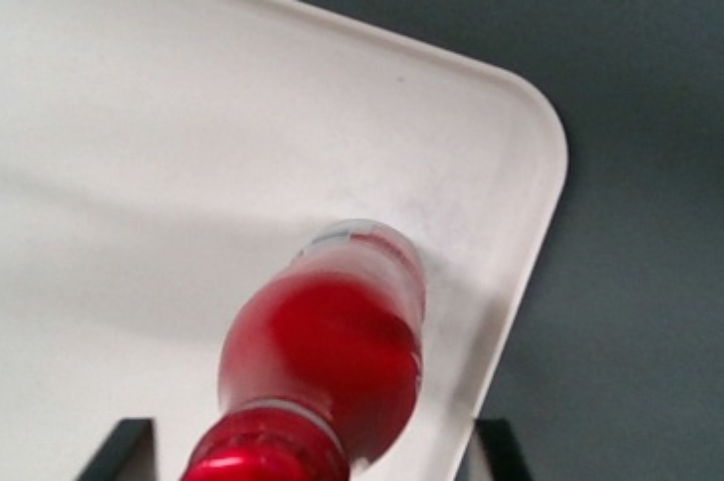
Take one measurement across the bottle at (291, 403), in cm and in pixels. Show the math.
Physical size: about 4.4 cm
Edge pixels: (219, 368), (385, 450)
Size in the image = sqrt((385 - 219)^2 + (450 - 368)^2) = 185 px
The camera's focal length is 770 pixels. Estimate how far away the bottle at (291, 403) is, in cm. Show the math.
Distance from the camera = focal length * physical size / size in the image = 770 * 4.4 / 185 = 18.3 cm
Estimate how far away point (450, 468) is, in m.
0.31
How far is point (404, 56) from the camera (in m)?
0.30
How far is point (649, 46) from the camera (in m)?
0.30
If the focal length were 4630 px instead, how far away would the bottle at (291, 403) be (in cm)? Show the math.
Distance from the camera = focal length * physical size / size in the image = 4630 * 4.4 / 185 = 110.1 cm
